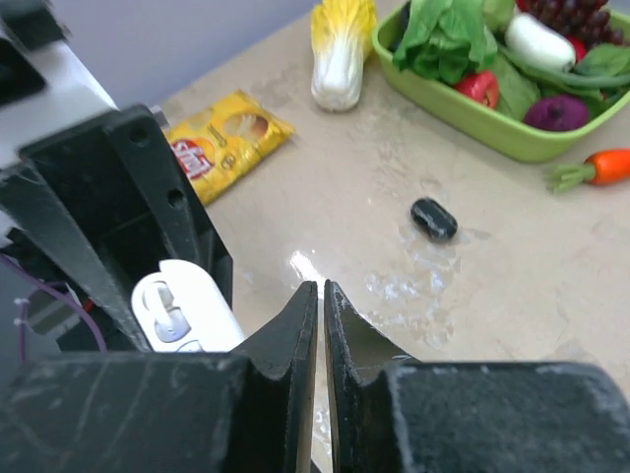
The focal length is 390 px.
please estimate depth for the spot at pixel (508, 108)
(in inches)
21.7 in.
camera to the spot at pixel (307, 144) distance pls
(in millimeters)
607 mm.
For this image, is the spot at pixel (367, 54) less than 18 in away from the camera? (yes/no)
No.
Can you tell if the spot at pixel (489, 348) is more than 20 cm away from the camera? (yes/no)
Yes.
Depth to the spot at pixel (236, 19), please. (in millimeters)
725 mm.
